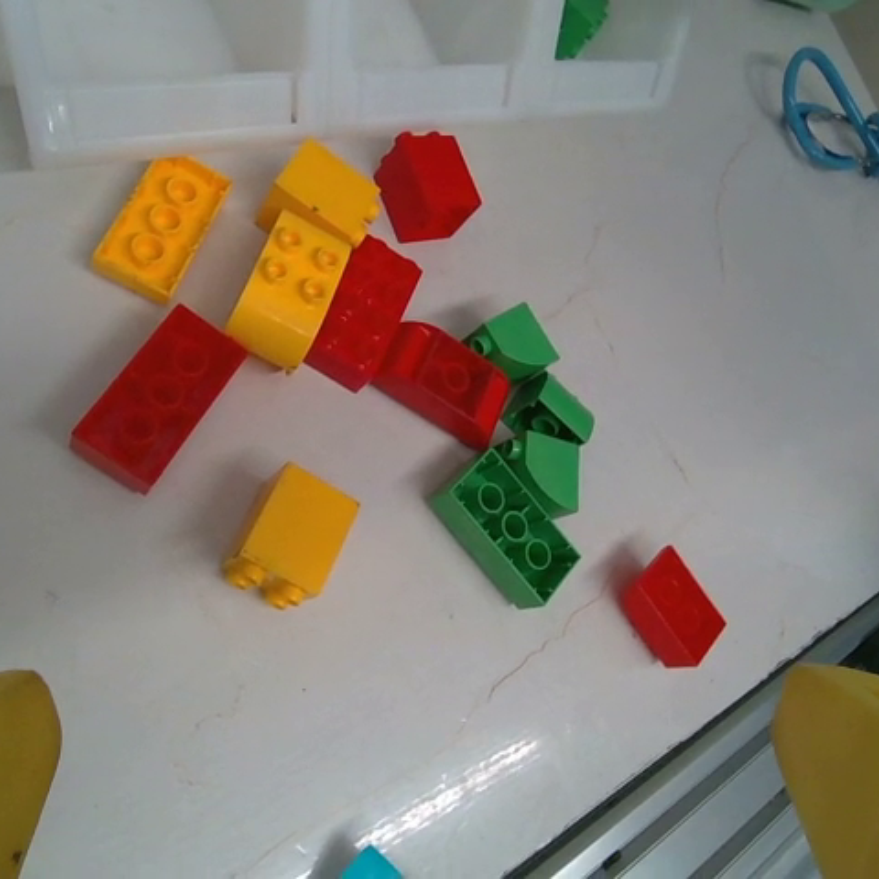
> Tell me if the red lego at (x=130, y=434) is up or down from the yellow lego at (x=147, y=251) in this photo.
Down.
> To get the yellow lego at (x=147, y=251) over to the yellow brick at (x=317, y=187), would it have to go right or left in the image?
Right.
> The red lego at (x=130, y=434) is the target. Which way does the yellow brick at (x=317, y=187) have to move in the image to reach it, right or left?
Left.
